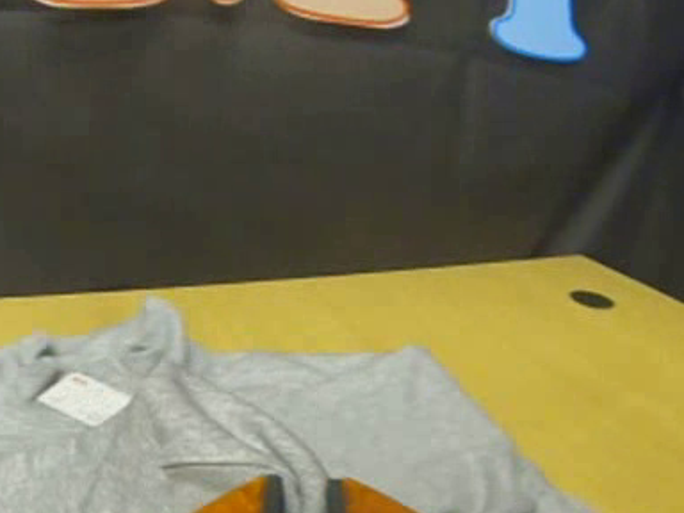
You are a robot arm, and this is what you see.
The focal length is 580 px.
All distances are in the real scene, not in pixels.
1. So how far is point column 282, row 152 from point column 549, row 129?
0.341 m.
2. Kindly provide the distance between point column 72, row 266 and point column 376, row 421.
0.342 m.
3. Is point column 636, row 207 located more distant from the camera compared to point column 72, row 266?
Yes.
4. How far off is point column 367, row 369 from whoever took this picture?
0.416 m.
5. How far off is point column 376, row 421 from whoever took this picture?
0.360 m.
6. How far does the camera sit from point column 255, row 150?
0.537 m.
